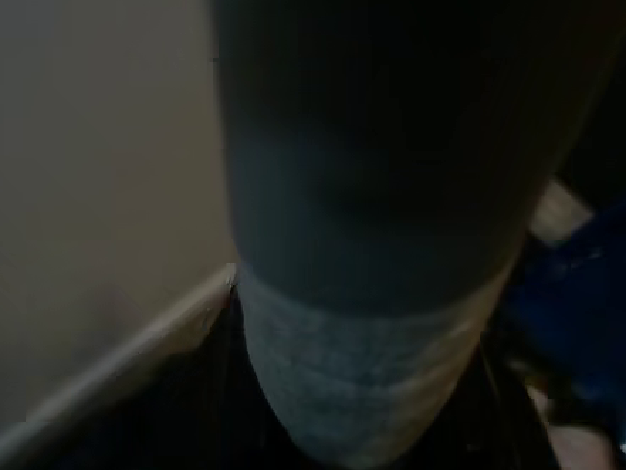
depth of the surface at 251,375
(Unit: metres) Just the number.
0.069

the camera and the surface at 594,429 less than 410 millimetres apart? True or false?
False.

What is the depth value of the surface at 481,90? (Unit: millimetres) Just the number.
45

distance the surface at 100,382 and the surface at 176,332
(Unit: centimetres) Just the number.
10.7

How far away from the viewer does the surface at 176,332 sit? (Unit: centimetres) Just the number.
72.4

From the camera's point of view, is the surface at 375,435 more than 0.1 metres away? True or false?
False.

